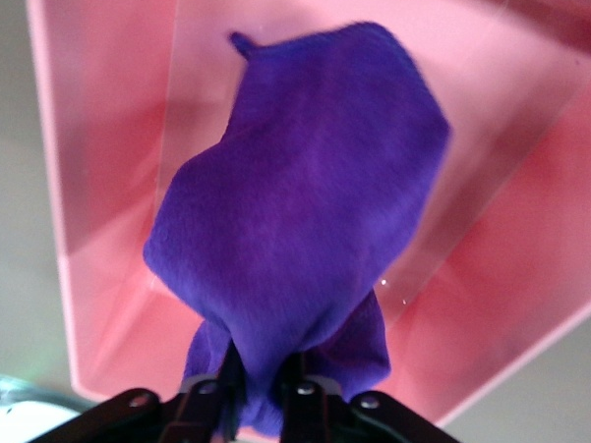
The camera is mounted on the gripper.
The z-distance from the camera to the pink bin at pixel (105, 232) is 0.22 m.
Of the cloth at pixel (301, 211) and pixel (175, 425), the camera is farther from the cloth at pixel (301, 211).
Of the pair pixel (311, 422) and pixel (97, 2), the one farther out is pixel (97, 2).
